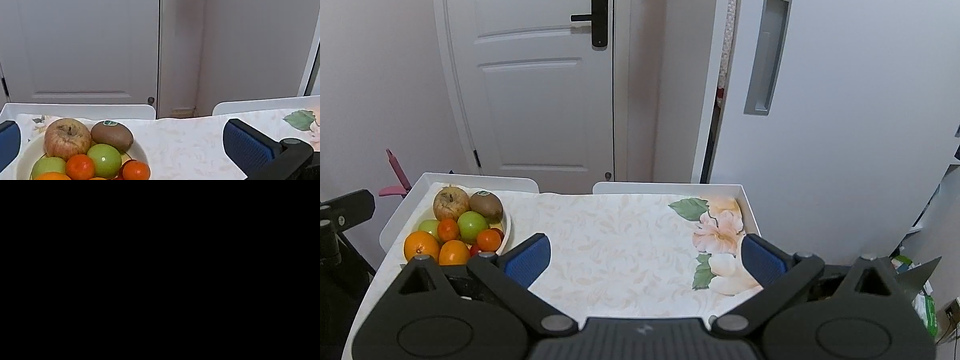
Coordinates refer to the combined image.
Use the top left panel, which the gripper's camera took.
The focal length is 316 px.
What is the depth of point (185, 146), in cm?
49.2
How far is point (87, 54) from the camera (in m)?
1.419
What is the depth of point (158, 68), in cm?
145.0
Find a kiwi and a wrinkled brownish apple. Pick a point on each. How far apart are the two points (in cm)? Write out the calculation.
Kiwi: pixel (111, 134), depth ≈ 44.8 cm
Wrinkled brownish apple: pixel (68, 138), depth ≈ 43.3 cm
Gap across the image ≈ 6.3 cm
Depth gap = 44.8 − 43.3 = 1.5 cm
Straight-line distance = √(gap across the image² + depth gap²) = √(6.3² + 1.5²) = 6.5 cm
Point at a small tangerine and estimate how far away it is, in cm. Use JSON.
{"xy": [80, 168], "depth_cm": 38.7}
